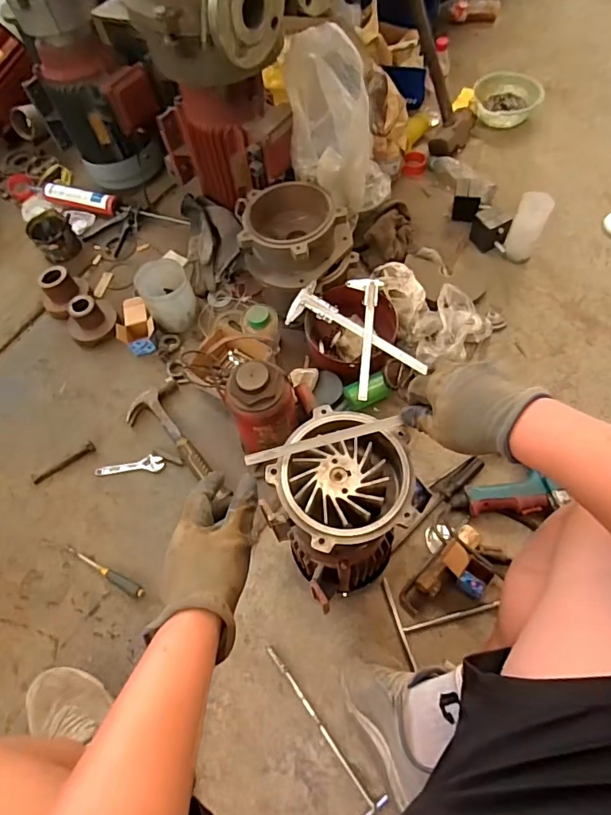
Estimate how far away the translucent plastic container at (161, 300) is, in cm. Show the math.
Opposite edges: (152, 261), (182, 333)
Actual size: about 19.0 cm
Size in pixels = sqrt((182 - 152)^2 + (333 - 261)^2) = 78 px
Focal length: about 500 px
Depth = focal length * actual size / size in pixels = 500 * 19.0 / 78 = 121.8 cm
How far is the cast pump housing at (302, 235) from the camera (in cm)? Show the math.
Opposite edges: (237, 237), (352, 236)
Actual size: about 26.6 cm
Size in pixels = sqrt((352 - 237)^2 + (237 - 236)^2) = 115 px
Depth = focal length * actual size / size in pixels = 500 * 26.6 / 115 = 115.7 cm
